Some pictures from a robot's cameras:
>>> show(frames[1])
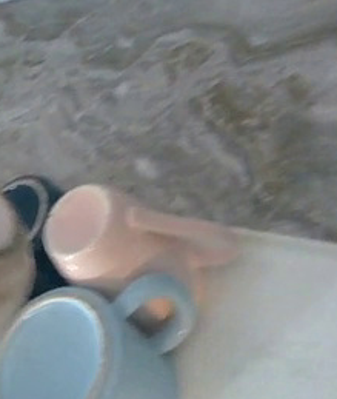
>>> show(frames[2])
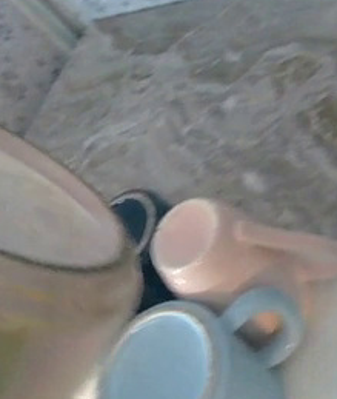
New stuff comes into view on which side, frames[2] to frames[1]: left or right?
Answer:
right
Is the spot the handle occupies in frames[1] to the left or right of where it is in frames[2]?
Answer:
left
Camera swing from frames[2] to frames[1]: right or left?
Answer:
right
